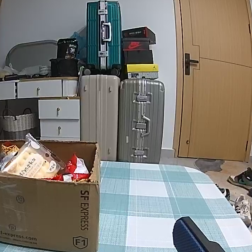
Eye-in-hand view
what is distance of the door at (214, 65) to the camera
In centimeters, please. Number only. 233.5
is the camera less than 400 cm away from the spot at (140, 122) yes
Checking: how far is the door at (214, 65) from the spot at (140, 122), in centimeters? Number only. 124.2
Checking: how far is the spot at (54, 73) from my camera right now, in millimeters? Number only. 1891
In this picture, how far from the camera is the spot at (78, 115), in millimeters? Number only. 1901
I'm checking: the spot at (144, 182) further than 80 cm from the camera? no
